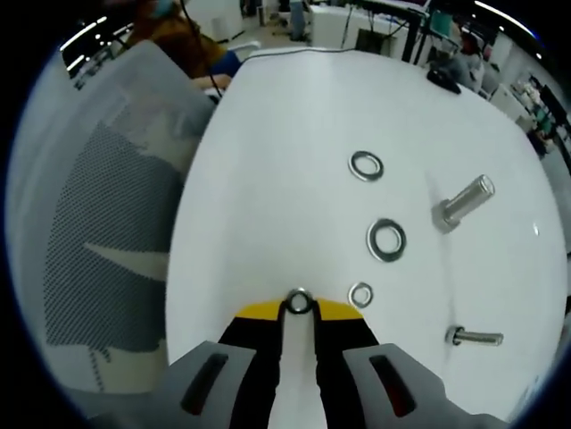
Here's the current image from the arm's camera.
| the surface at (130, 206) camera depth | 13.3 centimeters |
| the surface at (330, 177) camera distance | 16.2 centimeters |
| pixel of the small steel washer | (299, 303) |
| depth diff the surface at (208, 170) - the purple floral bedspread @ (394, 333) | not in the image |
